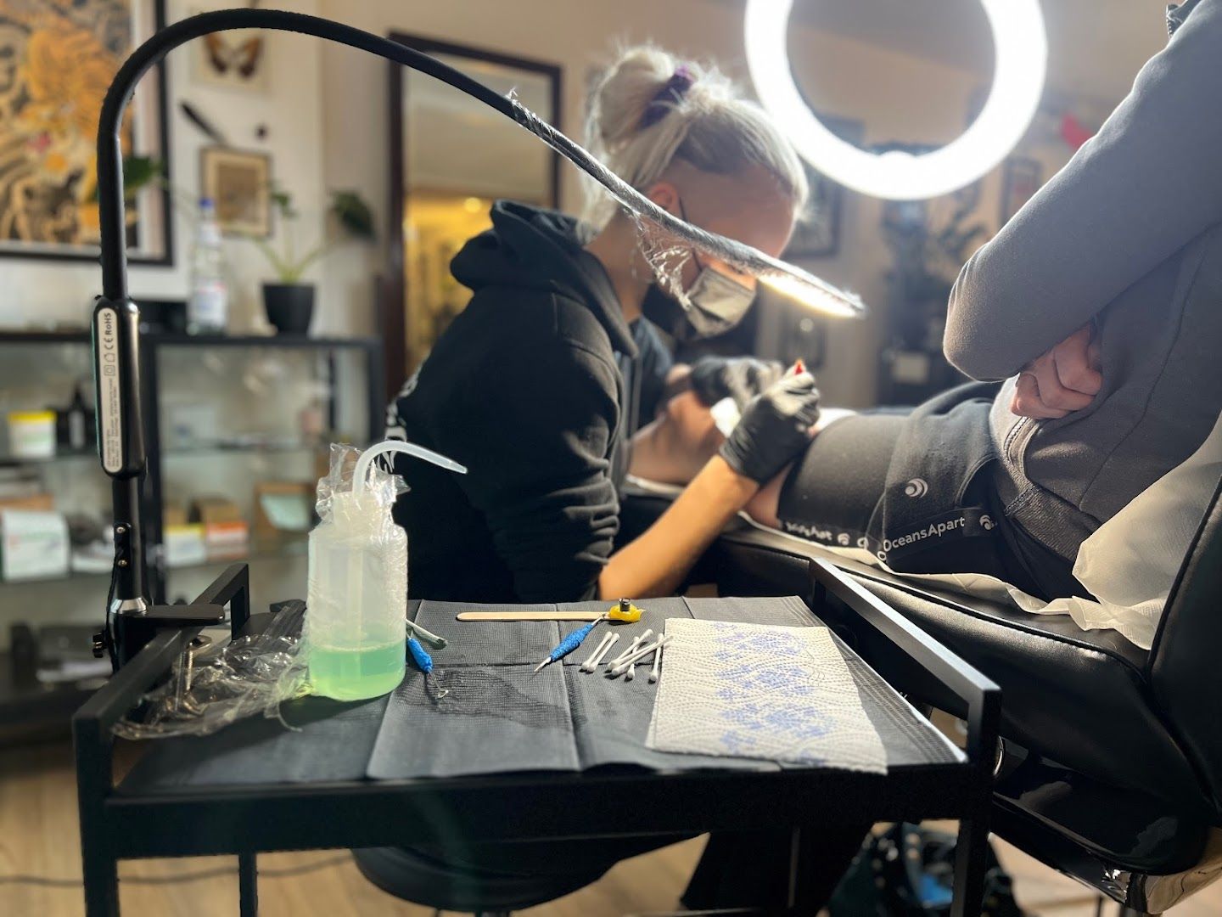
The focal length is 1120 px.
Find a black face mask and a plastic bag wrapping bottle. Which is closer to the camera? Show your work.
Black face mask: pixel (700, 306), depth: about 136.8 cm
Plastic bag wrapping bottle: pixel (358, 576), depth: about 82.2 cm
Comparison: 82.2 < 136.8
Answer: plastic bag wrapping bottle
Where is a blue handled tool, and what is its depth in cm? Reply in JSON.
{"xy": [585, 632], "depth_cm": 94.6}
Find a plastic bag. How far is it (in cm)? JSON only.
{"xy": [227, 683], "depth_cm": 83.5}
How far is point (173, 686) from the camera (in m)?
0.820
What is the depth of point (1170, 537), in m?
0.904
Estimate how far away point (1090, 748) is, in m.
0.868
